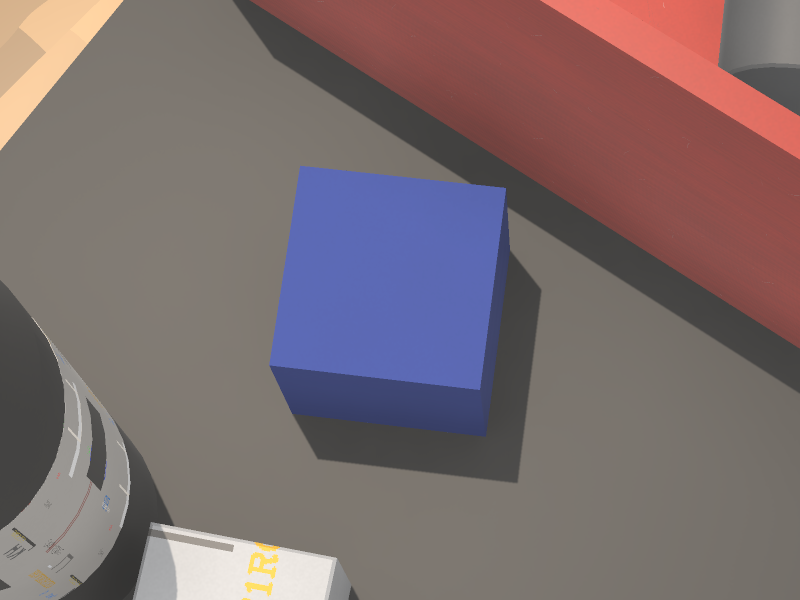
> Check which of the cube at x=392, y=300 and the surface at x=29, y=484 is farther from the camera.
Of the cube at x=392, y=300 and the surface at x=29, y=484, the more distant from the viewpoint is the cube at x=392, y=300.
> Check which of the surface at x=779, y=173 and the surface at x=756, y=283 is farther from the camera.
Of the surface at x=779, y=173 and the surface at x=756, y=283, the more distant from the viewpoint is the surface at x=756, y=283.
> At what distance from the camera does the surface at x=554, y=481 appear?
The surface at x=554, y=481 appears at a camera distance of 578mm.
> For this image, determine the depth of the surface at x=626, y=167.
Relative to the camera, the surface at x=626, y=167 sits at a depth of 544mm.
